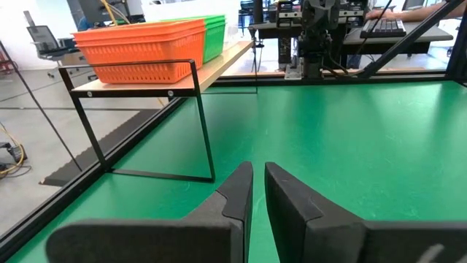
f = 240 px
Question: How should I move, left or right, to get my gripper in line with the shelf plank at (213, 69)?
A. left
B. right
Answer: A

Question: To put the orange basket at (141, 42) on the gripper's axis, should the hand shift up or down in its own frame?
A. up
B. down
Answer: A

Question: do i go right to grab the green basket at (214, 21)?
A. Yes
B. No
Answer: B

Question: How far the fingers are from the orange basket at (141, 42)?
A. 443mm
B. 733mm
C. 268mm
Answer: C

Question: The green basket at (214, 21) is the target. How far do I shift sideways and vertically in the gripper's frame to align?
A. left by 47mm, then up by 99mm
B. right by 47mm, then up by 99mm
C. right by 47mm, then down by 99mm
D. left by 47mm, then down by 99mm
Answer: A

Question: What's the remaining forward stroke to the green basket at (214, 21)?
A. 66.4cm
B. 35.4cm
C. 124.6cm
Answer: B

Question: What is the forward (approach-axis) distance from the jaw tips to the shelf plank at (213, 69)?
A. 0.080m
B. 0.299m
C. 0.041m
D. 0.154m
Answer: B

